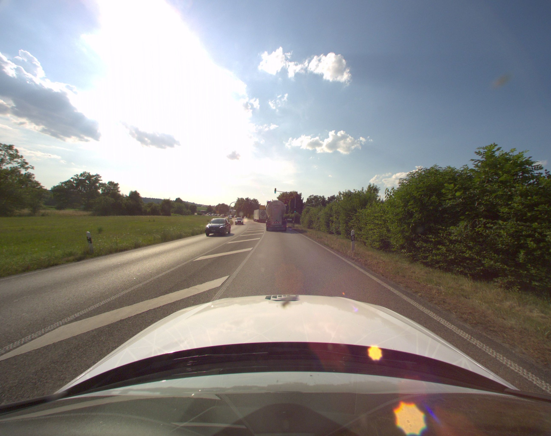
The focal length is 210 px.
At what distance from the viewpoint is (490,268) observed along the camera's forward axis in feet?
16.6

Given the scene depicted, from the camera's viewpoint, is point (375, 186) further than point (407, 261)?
Yes

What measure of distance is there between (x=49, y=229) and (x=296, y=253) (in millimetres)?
22503

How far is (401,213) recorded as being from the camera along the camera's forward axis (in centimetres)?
771

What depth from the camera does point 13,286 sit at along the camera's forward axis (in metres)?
4.61

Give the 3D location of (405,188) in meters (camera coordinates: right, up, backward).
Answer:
(4.89, 1.08, -7.99)

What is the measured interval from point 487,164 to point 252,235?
16.5 m

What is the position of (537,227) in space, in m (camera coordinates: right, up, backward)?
(5.34, -0.21, -4.27)

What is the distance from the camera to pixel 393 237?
8199 millimetres

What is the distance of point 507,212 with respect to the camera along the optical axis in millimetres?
4547

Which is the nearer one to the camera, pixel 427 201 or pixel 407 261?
pixel 427 201

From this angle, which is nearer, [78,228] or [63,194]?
[78,228]

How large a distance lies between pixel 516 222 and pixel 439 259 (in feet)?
7.00

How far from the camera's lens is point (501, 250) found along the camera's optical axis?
4.92 m

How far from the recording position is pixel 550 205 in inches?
164

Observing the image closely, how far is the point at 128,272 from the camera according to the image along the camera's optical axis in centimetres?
582

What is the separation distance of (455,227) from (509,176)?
1.70 metres

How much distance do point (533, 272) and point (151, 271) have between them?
9107 millimetres

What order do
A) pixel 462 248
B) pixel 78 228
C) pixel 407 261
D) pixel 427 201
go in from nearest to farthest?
pixel 462 248 → pixel 427 201 → pixel 407 261 → pixel 78 228

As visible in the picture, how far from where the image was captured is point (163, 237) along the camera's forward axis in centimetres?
1430

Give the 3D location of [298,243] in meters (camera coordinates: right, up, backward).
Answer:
(1.19, -1.62, -12.46)

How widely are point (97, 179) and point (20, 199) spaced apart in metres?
41.4

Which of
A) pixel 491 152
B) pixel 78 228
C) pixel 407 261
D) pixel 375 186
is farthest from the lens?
pixel 375 186
